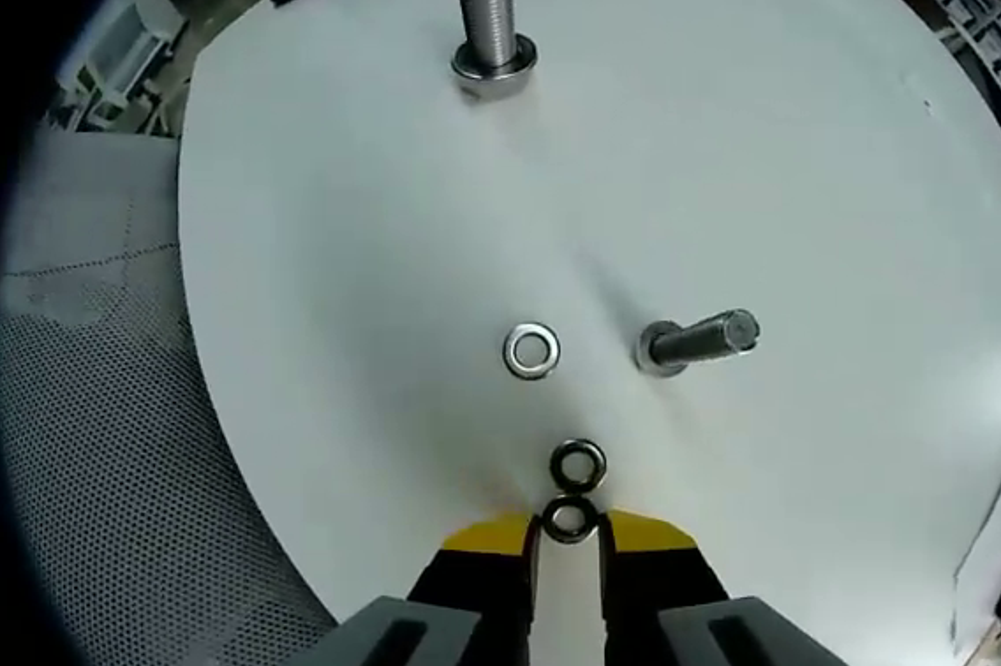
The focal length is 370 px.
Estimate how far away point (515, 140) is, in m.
0.135
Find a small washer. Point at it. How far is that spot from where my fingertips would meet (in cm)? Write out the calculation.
Where the fingertips would meet: at (580, 502), depth ≈ 12.8 cm
Small washer: at (526, 330), depth ≈ 12.8 cm
Ahead = object depth − fingertip depth = 12.8 − 12.8 = 0.0 cm
Right of the fingertips ≈ -2.0 cm
Down from the fingertips ≈ -6.2 cm
Distance = √(ahead² + right² + down²) = √(0.0² + (-2.0)² + (-6.2)²) = 6.5 cm
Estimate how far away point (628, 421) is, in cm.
12.6
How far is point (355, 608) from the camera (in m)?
0.117
